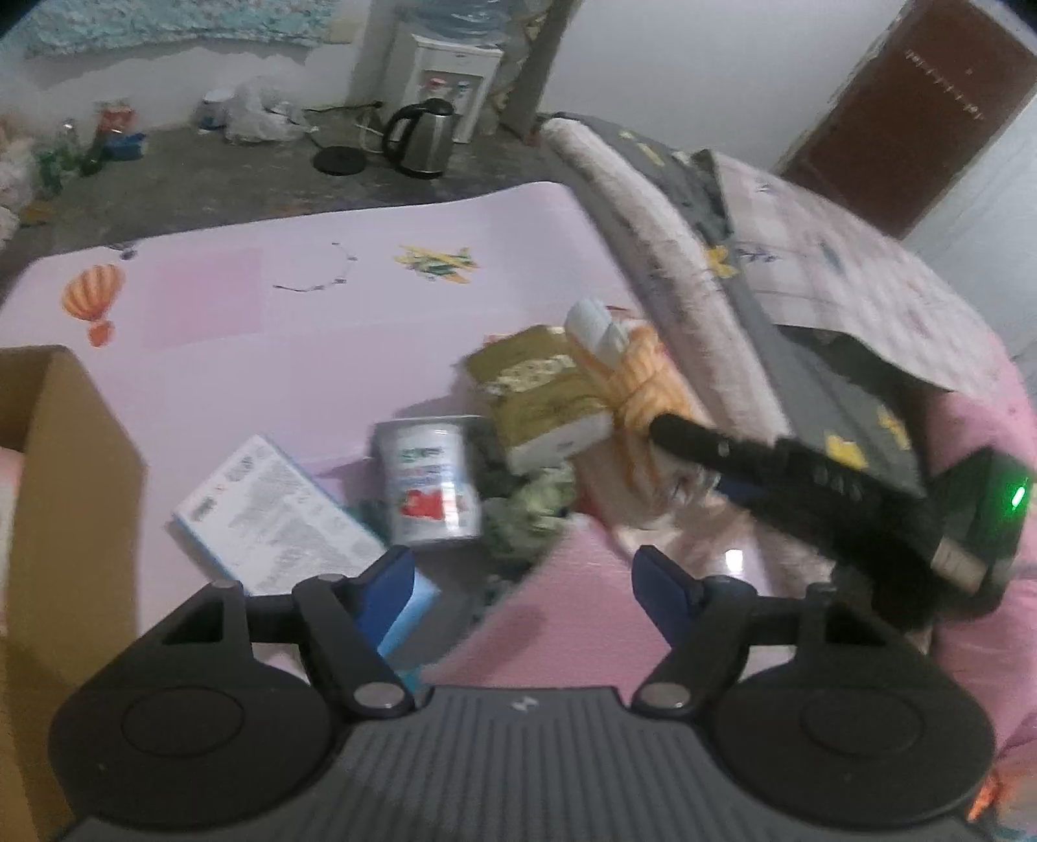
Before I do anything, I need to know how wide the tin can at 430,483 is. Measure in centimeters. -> approx. 4.1 centimeters
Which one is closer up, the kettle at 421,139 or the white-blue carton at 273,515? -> the white-blue carton
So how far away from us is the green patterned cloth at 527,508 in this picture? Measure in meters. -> approx. 0.221 meters
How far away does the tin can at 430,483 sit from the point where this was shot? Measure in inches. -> approx. 9.1 inches
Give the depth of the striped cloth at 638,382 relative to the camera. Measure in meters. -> approx. 0.235 meters
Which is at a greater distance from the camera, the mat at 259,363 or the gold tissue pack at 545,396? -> the mat
